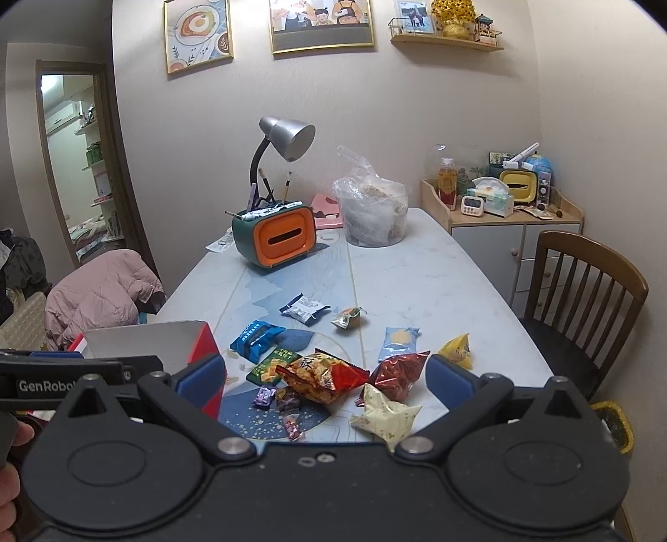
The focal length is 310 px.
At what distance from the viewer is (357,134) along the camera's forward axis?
108.8 cm

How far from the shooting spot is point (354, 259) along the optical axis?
811mm

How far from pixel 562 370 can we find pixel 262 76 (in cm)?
144.5

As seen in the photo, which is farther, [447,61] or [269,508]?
[447,61]

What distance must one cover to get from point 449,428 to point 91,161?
3.481 meters

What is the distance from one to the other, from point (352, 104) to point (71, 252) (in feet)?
6.912

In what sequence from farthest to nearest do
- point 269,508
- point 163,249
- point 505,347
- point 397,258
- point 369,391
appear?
point 163,249 → point 397,258 → point 505,347 → point 369,391 → point 269,508

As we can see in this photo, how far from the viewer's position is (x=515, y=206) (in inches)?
39.18

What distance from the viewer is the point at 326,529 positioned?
3.7 centimetres

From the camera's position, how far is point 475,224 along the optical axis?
35.36 inches

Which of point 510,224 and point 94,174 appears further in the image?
point 94,174

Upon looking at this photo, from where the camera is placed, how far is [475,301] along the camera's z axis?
583mm

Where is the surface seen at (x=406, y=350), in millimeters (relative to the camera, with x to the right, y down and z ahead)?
(126, 107, 478)

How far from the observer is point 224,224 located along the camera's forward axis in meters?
1.266

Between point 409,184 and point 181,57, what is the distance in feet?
3.544

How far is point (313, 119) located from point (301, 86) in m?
0.147

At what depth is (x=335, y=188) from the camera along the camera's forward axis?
86.2 centimetres

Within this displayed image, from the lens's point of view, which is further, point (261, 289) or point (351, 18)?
point (351, 18)

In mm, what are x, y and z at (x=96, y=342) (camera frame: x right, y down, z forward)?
(-424, 107, 445)

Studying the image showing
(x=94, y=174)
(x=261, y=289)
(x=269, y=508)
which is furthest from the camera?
(x=94, y=174)

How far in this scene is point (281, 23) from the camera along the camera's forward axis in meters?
0.853

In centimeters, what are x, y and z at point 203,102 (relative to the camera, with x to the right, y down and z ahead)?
(-49.6, -72.3, 101.3)

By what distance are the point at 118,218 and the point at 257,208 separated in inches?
96.87
